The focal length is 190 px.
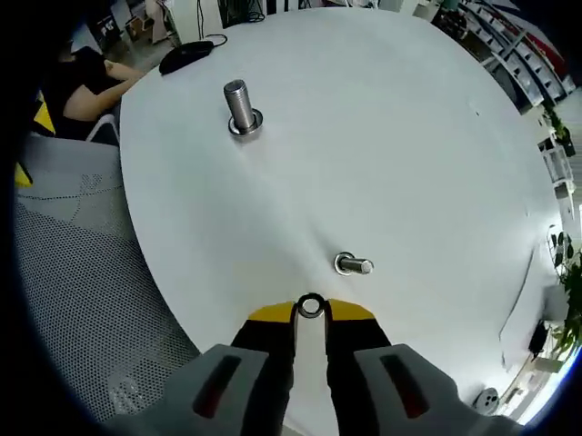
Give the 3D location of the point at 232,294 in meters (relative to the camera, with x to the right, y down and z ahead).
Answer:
(-0.064, 0.074, 0.162)

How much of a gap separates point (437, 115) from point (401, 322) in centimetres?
31.6

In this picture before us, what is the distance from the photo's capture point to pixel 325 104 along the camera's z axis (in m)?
0.206

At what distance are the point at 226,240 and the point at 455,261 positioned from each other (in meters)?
0.272

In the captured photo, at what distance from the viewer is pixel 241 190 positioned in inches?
7.08

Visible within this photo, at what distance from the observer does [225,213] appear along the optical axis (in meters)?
0.175

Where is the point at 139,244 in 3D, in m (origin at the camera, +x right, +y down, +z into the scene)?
(-0.187, 0.033, 0.162)

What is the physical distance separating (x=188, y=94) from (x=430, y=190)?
1.169ft

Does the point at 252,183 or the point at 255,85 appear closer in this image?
the point at 252,183

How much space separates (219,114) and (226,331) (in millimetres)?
244

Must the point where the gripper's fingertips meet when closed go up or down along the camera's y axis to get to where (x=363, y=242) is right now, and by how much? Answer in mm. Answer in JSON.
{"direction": "up", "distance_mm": 30}

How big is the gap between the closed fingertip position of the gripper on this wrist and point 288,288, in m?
0.046

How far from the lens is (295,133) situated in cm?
19.5

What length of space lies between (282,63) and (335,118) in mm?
136

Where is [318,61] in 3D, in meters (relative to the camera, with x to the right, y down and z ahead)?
(0.029, -0.244, 0.225)

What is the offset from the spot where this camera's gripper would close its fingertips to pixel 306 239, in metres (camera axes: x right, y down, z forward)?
(-0.005, -0.034, 0.048)

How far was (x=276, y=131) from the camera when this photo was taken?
7.63 inches

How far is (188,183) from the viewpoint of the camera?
0.582 ft

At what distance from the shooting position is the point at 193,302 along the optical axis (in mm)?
156

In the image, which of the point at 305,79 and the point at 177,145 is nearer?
the point at 177,145

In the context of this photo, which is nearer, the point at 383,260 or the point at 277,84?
the point at 383,260

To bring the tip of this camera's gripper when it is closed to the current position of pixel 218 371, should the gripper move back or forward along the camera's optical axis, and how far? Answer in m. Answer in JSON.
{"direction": "back", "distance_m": 0.083}

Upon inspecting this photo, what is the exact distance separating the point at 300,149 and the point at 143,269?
0.227 m

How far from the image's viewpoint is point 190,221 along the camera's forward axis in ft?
0.560

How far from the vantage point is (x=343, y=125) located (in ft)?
0.660
